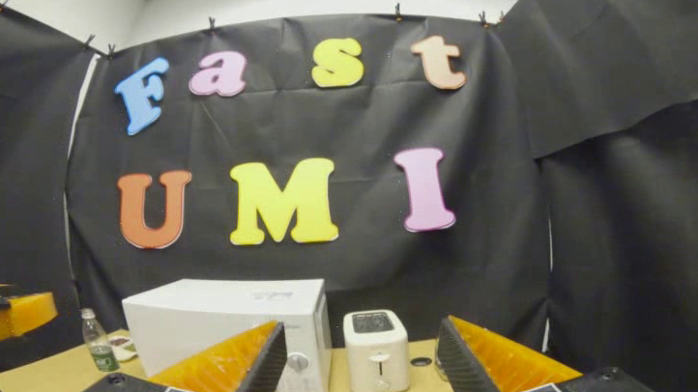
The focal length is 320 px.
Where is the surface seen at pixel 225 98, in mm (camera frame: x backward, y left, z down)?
(-1054, 464, -423)

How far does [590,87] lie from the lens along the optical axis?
66.1cm

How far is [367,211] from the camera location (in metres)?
0.995

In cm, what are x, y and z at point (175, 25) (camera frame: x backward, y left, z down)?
(-126.6, 95.0, -107.3)

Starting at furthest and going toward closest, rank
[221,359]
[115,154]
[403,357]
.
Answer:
[115,154] > [403,357] > [221,359]

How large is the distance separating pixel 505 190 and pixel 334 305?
72.0cm

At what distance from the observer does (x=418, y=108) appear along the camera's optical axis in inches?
40.87

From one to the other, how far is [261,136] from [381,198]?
482 mm

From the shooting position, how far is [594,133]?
2.224 feet

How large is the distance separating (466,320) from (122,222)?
1280mm

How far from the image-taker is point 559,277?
83.1cm

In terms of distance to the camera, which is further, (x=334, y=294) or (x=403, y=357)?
(x=334, y=294)

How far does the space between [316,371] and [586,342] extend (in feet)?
2.690

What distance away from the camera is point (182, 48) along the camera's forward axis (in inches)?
41.78

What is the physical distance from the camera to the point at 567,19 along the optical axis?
2.211 ft

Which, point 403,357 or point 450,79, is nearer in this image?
point 403,357

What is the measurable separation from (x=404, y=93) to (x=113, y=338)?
4.749 ft

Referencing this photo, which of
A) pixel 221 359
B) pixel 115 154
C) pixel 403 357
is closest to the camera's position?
pixel 221 359

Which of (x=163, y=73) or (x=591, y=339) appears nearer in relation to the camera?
(x=591, y=339)

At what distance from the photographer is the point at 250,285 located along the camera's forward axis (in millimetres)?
750

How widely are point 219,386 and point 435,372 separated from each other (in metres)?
0.716

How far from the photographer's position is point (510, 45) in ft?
3.290

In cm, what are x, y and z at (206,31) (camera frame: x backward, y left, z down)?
(-108.8, 62.8, -83.3)
